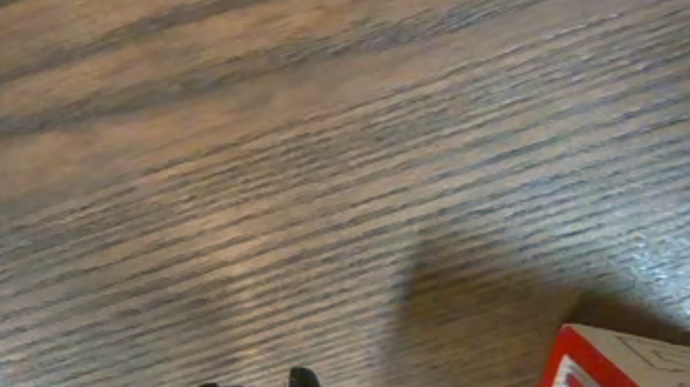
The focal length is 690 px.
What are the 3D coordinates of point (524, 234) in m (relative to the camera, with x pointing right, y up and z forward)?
(0.027, -0.006, 0.112)

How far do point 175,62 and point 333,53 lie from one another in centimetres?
2.3

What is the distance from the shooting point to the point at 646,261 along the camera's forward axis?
11.7 centimetres

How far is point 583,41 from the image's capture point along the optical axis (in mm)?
106

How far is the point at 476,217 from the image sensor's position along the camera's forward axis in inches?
4.33

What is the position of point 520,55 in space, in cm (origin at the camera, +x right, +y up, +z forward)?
(2.5, 2.0, 10.5)

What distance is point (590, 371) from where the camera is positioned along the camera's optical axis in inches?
4.14

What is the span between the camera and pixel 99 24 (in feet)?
0.308

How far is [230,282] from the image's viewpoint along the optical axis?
0.348 feet

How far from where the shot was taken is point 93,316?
0.104m

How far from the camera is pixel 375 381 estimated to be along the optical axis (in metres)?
0.114

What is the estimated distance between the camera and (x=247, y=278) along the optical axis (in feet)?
0.349

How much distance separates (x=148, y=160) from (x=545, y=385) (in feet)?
0.237

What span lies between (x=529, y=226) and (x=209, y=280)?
50 millimetres

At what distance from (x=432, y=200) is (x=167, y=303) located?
0.044 meters

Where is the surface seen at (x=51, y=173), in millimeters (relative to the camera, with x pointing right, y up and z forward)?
(-44, 3, 97)

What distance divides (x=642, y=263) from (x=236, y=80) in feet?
0.231

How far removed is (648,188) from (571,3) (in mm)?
31
